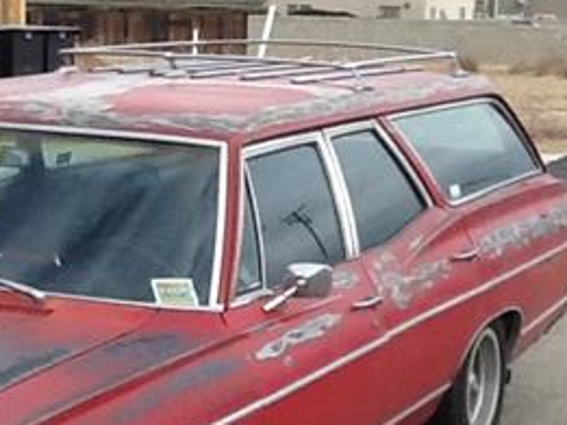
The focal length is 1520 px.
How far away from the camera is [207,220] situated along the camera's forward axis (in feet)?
14.8

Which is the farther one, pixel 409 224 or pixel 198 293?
pixel 409 224

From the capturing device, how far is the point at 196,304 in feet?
14.1

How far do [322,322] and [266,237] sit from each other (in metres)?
0.31

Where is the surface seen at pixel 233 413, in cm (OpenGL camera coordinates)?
(-13, -54, -408)

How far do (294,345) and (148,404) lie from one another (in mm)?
807

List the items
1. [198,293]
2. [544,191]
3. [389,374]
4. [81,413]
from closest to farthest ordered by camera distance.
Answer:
[81,413] → [198,293] → [389,374] → [544,191]

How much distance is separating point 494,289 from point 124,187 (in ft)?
6.69

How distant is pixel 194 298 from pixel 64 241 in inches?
17.7

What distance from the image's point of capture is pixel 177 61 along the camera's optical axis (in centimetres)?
626

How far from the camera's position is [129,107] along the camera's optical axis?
4.93m

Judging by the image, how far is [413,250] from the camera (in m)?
5.50

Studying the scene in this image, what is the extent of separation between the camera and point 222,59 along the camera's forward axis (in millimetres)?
6615

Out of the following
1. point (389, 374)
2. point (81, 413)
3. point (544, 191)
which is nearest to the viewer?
point (81, 413)

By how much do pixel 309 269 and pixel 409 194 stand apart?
1300 mm

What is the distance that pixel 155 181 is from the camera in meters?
4.60

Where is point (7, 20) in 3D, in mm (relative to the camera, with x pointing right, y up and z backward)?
(-3319, 2315, -18371)

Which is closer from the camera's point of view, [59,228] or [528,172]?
[59,228]

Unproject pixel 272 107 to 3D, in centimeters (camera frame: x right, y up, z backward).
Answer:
(-4, 35, -510)

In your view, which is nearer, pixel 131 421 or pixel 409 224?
pixel 131 421

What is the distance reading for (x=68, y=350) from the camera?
3901 mm

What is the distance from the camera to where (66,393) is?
3.62m

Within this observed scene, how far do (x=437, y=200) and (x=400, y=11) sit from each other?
2649 inches
